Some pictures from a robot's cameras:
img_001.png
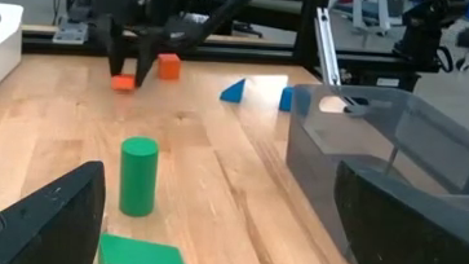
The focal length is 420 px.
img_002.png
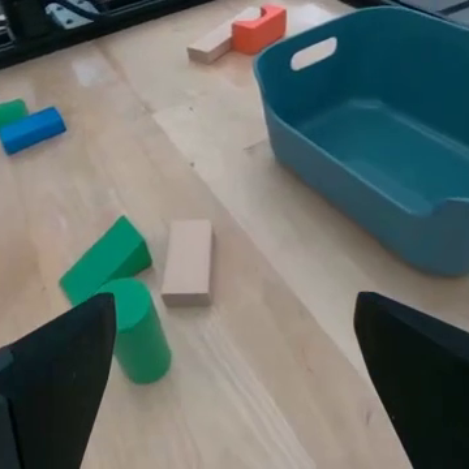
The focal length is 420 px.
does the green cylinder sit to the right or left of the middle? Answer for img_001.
Left

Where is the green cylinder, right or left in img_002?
Left

